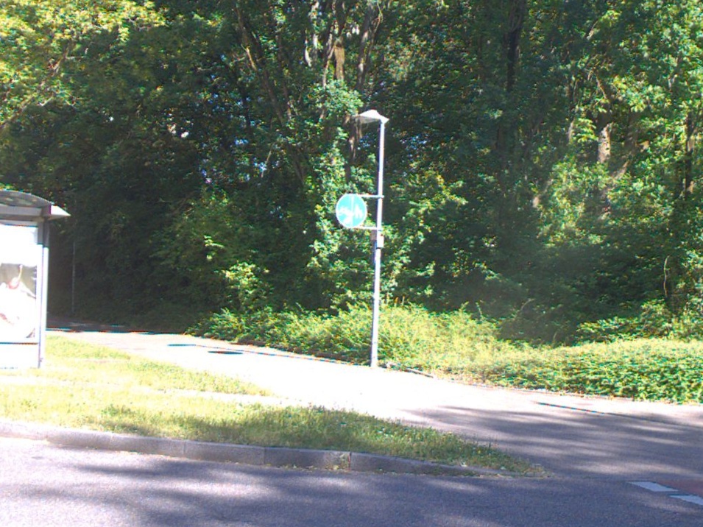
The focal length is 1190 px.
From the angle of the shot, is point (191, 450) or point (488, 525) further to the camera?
point (191, 450)

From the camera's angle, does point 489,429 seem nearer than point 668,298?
Yes

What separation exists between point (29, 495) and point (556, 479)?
4427mm

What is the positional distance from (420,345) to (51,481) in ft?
44.2

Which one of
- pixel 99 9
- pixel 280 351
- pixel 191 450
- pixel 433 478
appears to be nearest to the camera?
pixel 433 478

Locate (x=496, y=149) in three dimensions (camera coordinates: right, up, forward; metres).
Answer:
(3.24, 2.44, 26.58)

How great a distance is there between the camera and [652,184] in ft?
69.7

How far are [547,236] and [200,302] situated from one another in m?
10.9

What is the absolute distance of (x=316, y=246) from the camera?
26594 mm

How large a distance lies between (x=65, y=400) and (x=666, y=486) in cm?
670

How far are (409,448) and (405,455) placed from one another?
1.23ft

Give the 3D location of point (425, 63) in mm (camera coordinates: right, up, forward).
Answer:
(2417, 6220, 38843)

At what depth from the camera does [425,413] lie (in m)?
15.2

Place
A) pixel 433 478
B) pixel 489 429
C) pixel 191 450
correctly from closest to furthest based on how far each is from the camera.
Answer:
pixel 433 478, pixel 191 450, pixel 489 429

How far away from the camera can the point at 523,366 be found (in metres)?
19.2

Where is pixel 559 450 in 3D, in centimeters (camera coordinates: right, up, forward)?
(211, -182, 1206)

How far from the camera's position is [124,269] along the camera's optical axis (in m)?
38.0

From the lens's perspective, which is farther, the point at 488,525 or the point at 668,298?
the point at 668,298

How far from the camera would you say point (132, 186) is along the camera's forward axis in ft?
128

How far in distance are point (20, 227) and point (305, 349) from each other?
7.79 m

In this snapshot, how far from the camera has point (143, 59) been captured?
111 feet

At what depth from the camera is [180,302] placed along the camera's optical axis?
3693 cm

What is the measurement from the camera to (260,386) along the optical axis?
1691cm
